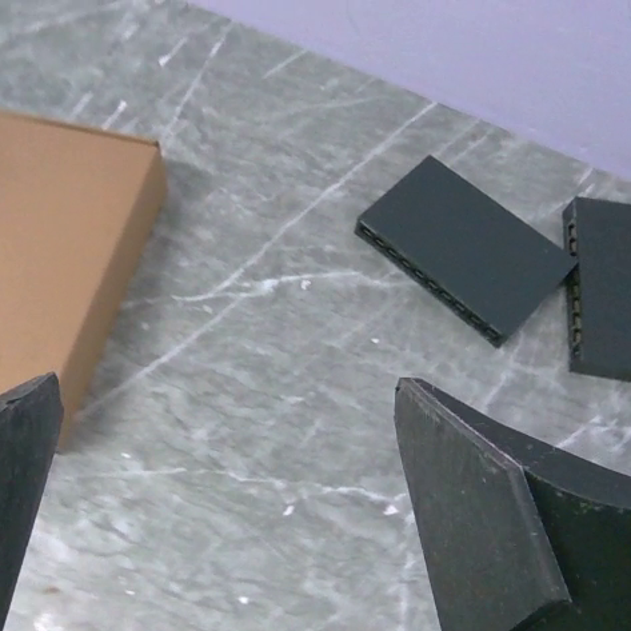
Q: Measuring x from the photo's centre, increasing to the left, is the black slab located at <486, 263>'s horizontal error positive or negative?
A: negative
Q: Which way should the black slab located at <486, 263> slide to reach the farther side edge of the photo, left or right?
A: left
